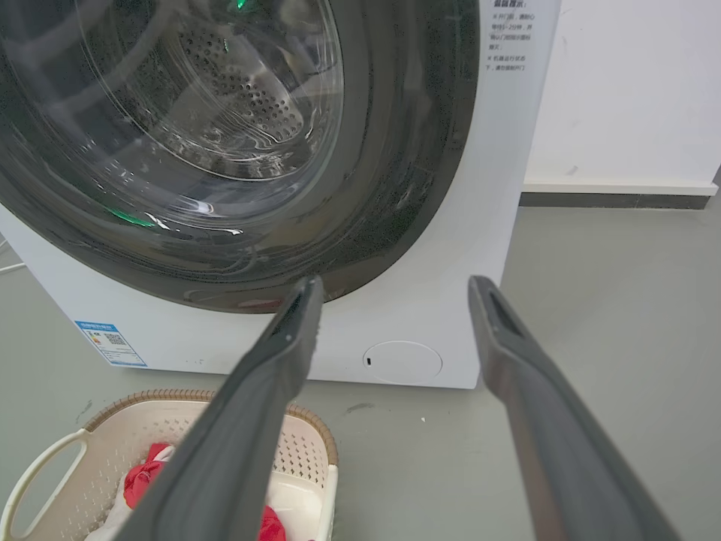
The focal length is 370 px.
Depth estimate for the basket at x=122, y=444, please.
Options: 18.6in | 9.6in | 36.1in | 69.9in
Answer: 18.6in
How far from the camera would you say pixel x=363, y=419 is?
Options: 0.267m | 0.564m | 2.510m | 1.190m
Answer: 0.564m
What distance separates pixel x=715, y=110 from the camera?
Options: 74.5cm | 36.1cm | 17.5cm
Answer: 74.5cm
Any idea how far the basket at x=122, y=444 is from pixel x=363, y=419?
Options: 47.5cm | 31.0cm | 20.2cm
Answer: 31.0cm
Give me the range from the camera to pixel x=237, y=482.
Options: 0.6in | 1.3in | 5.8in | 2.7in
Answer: 2.7in
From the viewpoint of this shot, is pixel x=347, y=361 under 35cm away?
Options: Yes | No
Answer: No
